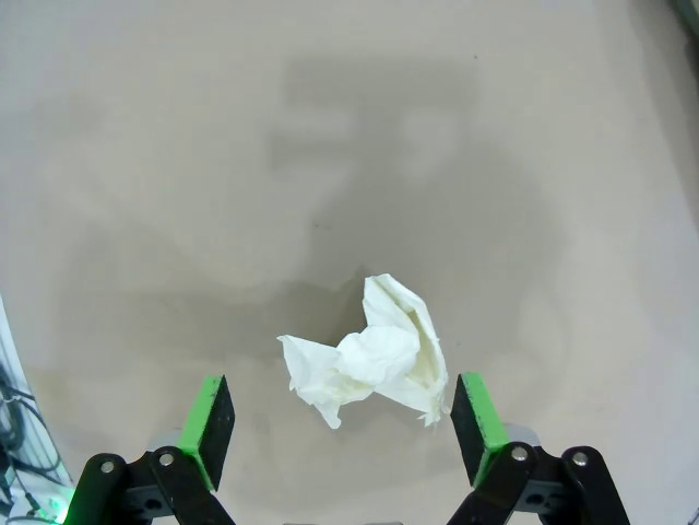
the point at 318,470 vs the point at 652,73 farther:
The point at 318,470
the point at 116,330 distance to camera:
18.3 centimetres
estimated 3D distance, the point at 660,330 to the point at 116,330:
30.6 centimetres
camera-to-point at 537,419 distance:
19.7 centimetres
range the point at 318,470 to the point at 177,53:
22.6 centimetres
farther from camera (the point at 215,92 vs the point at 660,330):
The point at 660,330
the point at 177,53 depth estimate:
14.5 centimetres
